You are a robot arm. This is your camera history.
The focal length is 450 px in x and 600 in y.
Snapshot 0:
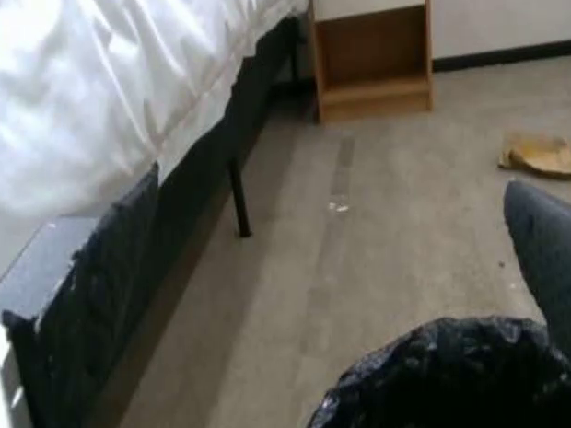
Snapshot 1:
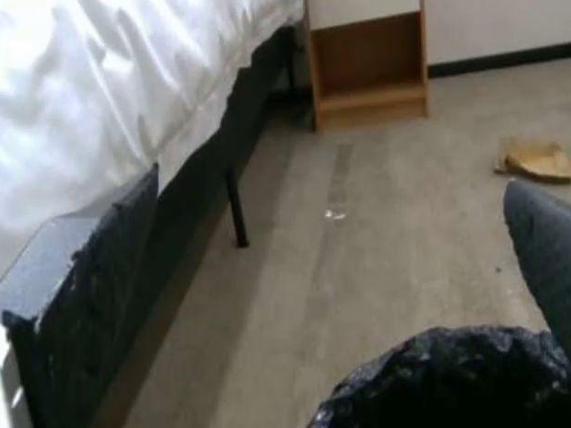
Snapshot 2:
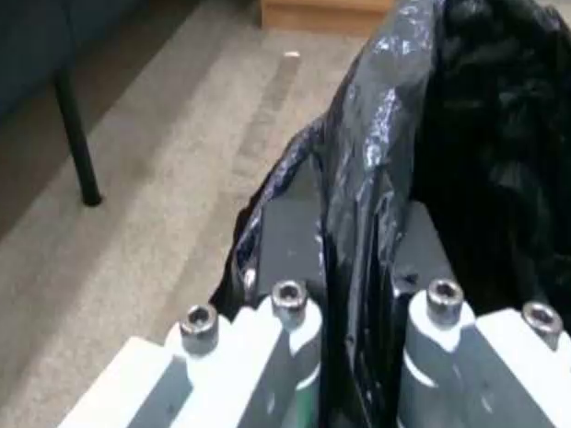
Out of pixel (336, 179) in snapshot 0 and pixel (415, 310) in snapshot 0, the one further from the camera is pixel (336, 179) in snapshot 0.
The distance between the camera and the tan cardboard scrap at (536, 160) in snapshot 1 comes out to 107.8 cm.
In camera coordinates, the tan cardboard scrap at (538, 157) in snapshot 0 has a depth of 107.5 cm.
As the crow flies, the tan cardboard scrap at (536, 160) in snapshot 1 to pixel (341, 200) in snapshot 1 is 48.5 cm.
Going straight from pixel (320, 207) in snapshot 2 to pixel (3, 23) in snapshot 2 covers 50.7 cm.
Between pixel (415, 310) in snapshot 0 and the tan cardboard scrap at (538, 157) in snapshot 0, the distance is 51.8 cm.
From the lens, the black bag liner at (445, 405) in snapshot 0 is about 34.0 cm away.
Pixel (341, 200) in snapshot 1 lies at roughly 120.6 cm from the camera.
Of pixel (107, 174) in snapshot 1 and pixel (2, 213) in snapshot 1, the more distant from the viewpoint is pixel (107, 174) in snapshot 1.
